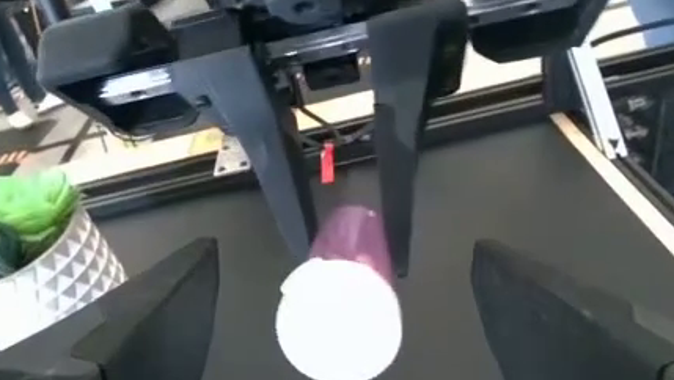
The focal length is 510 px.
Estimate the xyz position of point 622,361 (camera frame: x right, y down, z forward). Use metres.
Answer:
(0.036, 0.022, 0.067)

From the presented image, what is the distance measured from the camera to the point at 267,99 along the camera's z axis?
0.158 meters

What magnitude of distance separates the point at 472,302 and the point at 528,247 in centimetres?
8.2

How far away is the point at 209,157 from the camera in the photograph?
27.50 inches

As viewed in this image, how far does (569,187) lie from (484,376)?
0.235 m

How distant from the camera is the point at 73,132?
2.972 m

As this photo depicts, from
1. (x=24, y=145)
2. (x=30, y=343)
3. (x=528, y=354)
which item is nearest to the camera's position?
(x=30, y=343)

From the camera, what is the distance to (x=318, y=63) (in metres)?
0.184

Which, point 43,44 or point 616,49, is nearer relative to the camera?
point 43,44

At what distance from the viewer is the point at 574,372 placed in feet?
0.251

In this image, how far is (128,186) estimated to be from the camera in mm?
695

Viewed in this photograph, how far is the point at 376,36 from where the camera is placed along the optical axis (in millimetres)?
147

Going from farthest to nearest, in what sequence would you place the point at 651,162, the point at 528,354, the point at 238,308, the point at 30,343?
the point at 651,162 → the point at 238,308 → the point at 528,354 → the point at 30,343

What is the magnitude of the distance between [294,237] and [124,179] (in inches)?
24.42

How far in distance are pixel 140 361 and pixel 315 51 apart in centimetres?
13.1

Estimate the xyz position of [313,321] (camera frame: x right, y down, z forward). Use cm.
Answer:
(-0.5, 2.7, 10.6)

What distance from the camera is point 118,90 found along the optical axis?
0.174 m

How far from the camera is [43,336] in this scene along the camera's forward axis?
0.063 metres

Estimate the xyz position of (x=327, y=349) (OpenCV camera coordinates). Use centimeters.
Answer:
(-0.2, 3.3, 10.6)

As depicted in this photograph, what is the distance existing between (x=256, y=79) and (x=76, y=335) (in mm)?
107

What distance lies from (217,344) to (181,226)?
0.197 m

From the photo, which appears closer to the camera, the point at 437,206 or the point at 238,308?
the point at 238,308

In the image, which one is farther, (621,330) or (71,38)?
(71,38)
